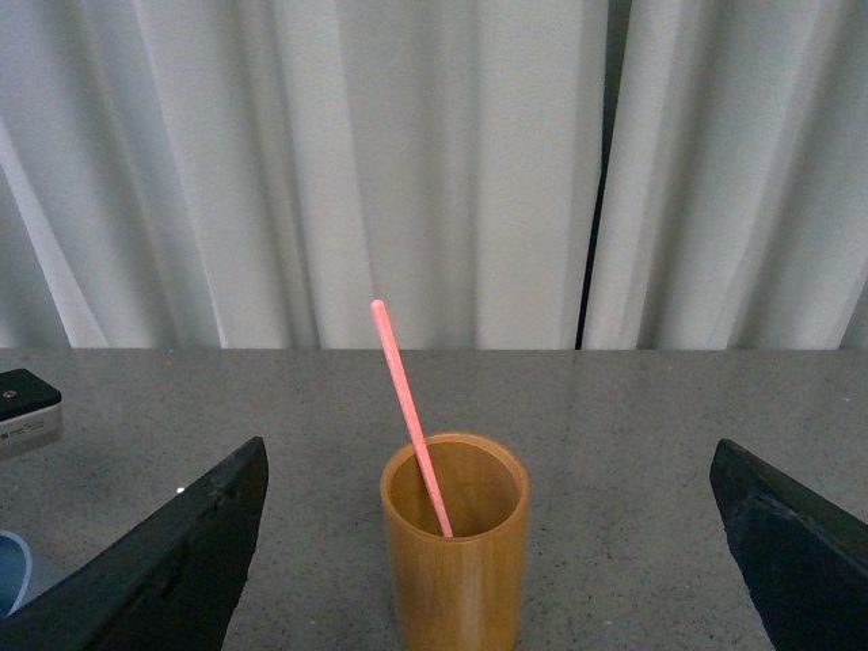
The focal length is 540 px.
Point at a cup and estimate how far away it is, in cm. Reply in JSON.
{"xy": [456, 583], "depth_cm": 27.6}
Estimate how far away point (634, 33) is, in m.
0.485
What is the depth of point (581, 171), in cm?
55.2
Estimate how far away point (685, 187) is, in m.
0.589
